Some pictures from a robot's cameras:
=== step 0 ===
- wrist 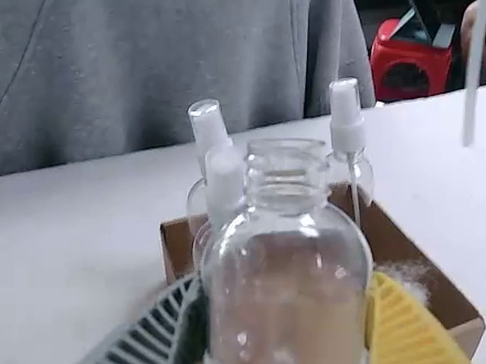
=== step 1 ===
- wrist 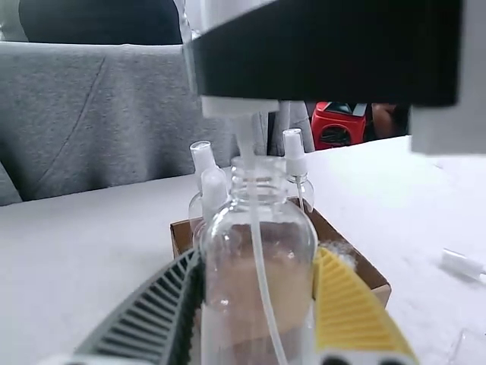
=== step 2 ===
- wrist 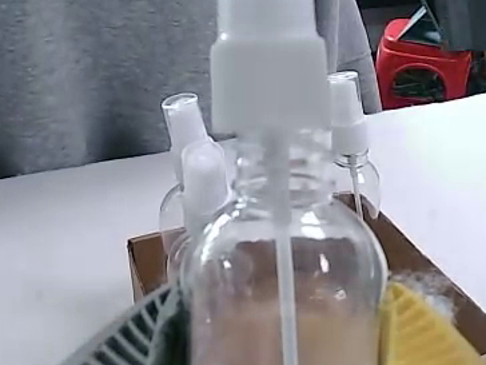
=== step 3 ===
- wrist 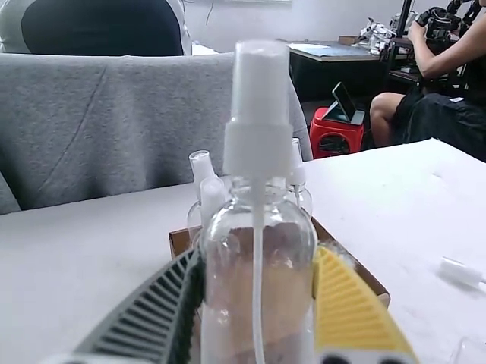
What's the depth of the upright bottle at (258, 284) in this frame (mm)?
Approximately 109 mm.
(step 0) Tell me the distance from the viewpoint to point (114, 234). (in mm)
426 mm.
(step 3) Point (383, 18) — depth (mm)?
2199 mm from the camera.
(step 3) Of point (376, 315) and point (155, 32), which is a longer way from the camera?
It's point (155, 32).
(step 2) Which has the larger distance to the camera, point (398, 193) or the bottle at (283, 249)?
It's point (398, 193).
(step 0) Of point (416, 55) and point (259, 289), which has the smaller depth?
It's point (259, 289).
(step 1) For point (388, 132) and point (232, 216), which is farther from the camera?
Point (388, 132).
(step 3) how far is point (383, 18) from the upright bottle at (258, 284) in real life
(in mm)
I'd say 2515 mm.
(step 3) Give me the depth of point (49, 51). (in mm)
The depth is 789 mm.
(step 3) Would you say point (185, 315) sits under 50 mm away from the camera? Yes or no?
no
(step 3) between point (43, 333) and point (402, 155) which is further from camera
I'd go with point (402, 155).
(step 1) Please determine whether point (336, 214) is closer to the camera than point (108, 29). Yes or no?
yes
